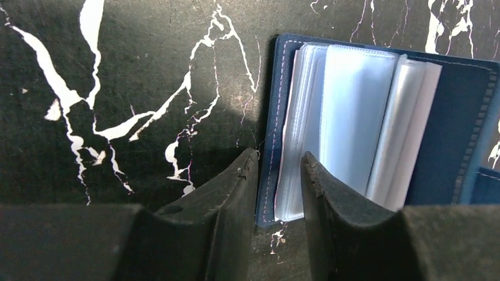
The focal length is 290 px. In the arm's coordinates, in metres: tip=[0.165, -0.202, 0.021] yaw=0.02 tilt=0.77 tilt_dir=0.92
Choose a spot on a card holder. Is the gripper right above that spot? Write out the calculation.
Card holder: pixel (451, 181)
Spot straight below the gripper: (276, 155)
Gap right in the picture ≈ 0.047 m
Gap up in the picture ≈ 0.002 m
Picture right, in the arm's axes = (cos(yaw), sin(yaw)) = (cos(0.02), sin(0.02)) = (1.000, 0.020)
Picture up, in the arm's axes = (-sin(yaw), cos(yaw)) = (-0.020, 1.000)
Move = gap right * picture right + gap up * picture up = 0.047 * (1.000, 0.020) + 0.002 * (-0.020, 1.000) = (0.047, 0.003) m
Target = tip + move = (0.165, -0.202) + (0.047, 0.003) = (0.212, -0.199) m
Distance to move = sqrt(0.047^2 + 0.003^2) = 0.047 m
Lined up (within 0.02 m)? 0.047 >= 0.02, so no
